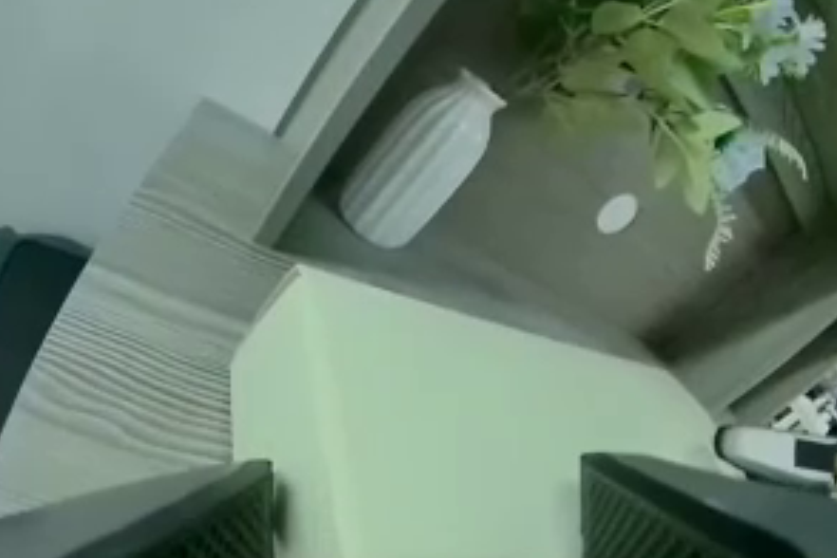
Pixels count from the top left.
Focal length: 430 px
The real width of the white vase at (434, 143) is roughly 61 mm.
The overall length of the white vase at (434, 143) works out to 126 mm.
